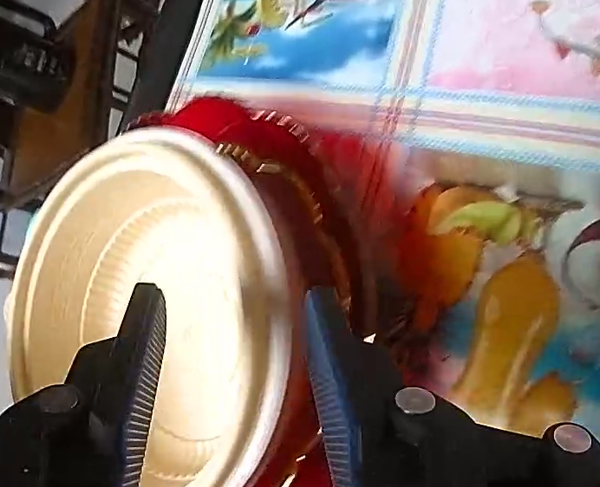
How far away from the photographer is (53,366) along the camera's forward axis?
212 millimetres

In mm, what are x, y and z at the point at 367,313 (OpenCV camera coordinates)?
(22, 23, 176)

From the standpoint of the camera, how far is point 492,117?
0.179m

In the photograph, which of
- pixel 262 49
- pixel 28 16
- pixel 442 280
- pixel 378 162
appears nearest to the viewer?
pixel 442 280

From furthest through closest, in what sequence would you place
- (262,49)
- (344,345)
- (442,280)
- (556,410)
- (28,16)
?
(28,16), (262,49), (442,280), (556,410), (344,345)

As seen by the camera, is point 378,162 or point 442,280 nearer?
point 442,280

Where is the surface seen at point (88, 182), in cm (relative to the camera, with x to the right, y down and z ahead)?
(-8.2, -2.3, 19.5)

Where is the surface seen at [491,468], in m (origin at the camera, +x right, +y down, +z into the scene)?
(0.032, 0.038, 0.079)

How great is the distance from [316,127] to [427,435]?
0.169 meters

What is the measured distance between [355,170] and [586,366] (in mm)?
115

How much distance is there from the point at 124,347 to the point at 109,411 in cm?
1.8

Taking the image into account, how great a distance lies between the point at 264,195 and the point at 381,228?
2.25 inches

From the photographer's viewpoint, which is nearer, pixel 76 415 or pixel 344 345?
pixel 76 415

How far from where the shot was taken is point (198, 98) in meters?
0.202

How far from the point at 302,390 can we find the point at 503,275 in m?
0.074

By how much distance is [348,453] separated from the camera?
8.2cm

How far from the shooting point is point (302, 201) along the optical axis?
0.557ft

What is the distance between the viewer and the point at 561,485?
0.225 feet

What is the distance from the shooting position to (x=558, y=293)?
0.155 m

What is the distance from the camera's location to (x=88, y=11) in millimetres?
999

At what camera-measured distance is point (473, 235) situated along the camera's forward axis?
6.94 inches

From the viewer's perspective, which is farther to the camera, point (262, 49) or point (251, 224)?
point (262, 49)

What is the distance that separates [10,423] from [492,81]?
7.11 inches
